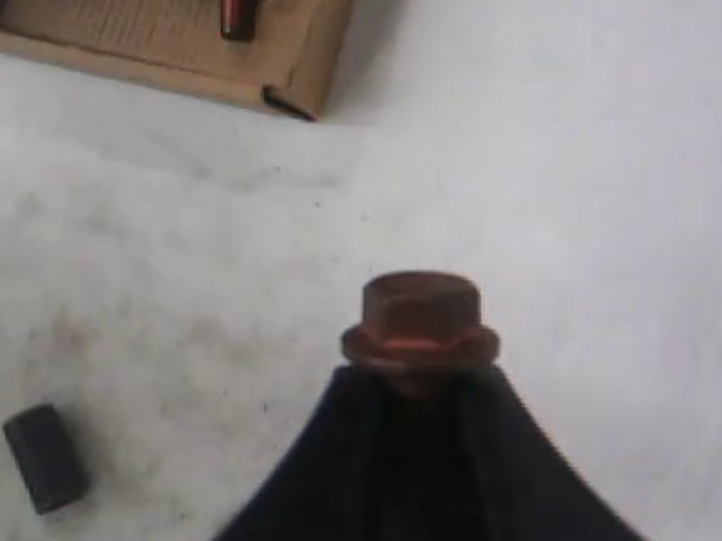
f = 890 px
Input: What is the Euclidean distance between the bolt seen at (418, 319) and the box seen at (113, 62) (centimeters)?
Output: 22.5
Input: Compare the surface at (471, 355) with the loose sleeve seen at (47, 458): which one is closer to the camera?
Output: surface at (471, 355)
Input: How much larger is the depth of the surface at (285, 389) than that of the surface at (558, 464) (centimeters)?
Output: 21.8
Input: depth of the surface at (458, 152)
I need it in centimeters.
Output: 29.6
Input: Can you estimate how far the surface at (471, 355) is from the loose sleeve seen at (47, 458) (centimeters)?
Output: 25.0
Input: What's the camera's distance to the box seen at (113, 62) (centimeters)?
Output: 29.8
